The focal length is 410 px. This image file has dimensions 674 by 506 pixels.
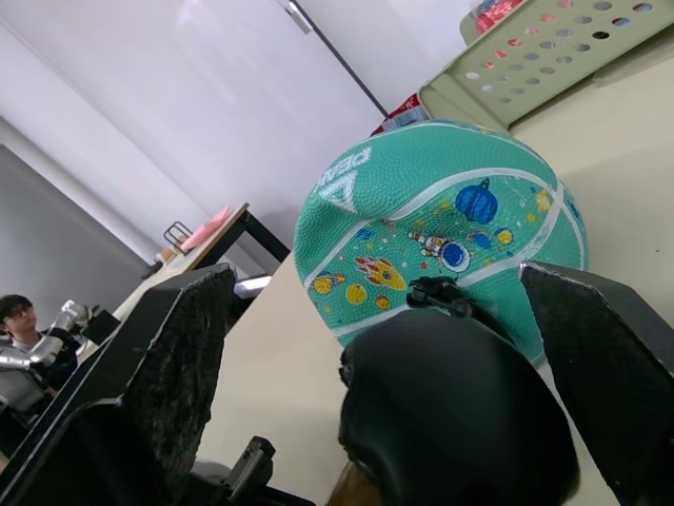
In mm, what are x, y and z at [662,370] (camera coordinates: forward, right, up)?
(58, 47, -17)

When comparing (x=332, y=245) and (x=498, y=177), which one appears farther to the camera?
(x=332, y=245)

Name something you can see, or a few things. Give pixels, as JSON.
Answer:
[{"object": "black handle", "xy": [456, 409]}]

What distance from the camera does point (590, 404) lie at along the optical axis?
7.4 cm

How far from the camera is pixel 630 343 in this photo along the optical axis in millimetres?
64

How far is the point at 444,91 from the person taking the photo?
49.0 centimetres

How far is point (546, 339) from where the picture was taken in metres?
0.090

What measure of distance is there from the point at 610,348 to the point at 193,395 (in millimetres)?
73

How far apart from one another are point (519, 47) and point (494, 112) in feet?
0.246

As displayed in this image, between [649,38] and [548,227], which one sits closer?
[548,227]

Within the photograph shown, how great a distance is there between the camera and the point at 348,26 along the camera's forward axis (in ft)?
3.058

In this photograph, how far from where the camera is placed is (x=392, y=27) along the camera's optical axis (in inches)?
34.12

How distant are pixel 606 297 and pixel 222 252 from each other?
144.7 cm

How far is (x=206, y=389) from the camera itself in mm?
79

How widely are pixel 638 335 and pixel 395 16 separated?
0.928 m

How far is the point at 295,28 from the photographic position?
1068 mm

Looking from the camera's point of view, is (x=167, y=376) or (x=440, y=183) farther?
(x=440, y=183)

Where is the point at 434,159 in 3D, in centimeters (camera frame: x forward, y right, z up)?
(21.2, 5.0, 4.7)
